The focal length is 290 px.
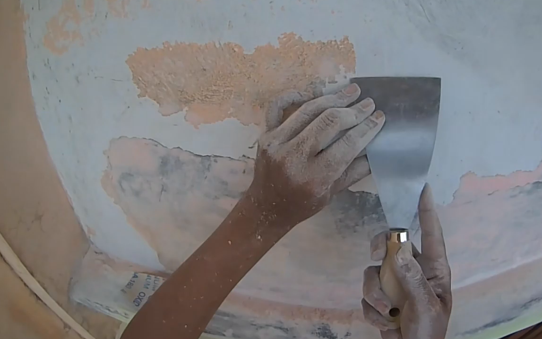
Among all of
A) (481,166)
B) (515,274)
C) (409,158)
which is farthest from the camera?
(515,274)

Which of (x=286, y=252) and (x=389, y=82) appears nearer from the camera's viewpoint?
(x=389, y=82)

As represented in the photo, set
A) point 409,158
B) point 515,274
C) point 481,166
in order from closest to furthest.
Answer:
1. point 409,158
2. point 481,166
3. point 515,274

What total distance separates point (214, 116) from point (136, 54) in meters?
0.097

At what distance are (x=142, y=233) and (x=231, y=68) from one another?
288mm

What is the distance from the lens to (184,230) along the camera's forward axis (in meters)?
0.365

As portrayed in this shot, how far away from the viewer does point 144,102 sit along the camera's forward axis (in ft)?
0.862

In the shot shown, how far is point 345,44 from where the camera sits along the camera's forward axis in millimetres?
202

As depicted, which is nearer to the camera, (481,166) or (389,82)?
(389,82)

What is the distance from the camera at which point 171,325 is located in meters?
0.239

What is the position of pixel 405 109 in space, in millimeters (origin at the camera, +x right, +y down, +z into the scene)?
(102, -47, 204)

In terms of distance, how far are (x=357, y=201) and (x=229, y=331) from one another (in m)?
0.277

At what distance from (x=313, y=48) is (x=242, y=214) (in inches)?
6.02

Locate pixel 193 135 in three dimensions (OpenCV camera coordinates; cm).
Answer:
(-7.6, -3.3, 27.8)

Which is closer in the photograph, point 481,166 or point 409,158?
point 409,158

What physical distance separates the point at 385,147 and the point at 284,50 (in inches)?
4.25

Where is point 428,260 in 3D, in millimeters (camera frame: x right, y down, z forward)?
(123, 71, 196)

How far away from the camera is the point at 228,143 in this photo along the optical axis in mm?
276

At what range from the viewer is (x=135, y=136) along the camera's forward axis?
292mm

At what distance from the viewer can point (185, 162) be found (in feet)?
0.990

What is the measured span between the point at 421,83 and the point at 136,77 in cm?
25.1

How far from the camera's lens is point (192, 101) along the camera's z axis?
10.04 inches

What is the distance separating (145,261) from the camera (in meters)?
0.445
